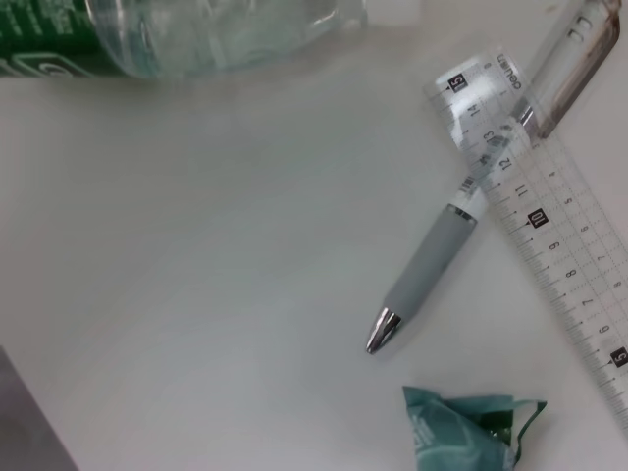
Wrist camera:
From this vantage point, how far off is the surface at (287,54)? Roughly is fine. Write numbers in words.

Twenty-one centimetres

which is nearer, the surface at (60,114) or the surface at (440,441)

The surface at (440,441)

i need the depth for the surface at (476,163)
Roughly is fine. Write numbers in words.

Nineteen centimetres

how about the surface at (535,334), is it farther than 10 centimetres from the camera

Yes

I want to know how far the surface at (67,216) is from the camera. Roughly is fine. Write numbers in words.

Twenty-two centimetres

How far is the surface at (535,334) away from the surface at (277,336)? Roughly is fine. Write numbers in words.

Eight centimetres

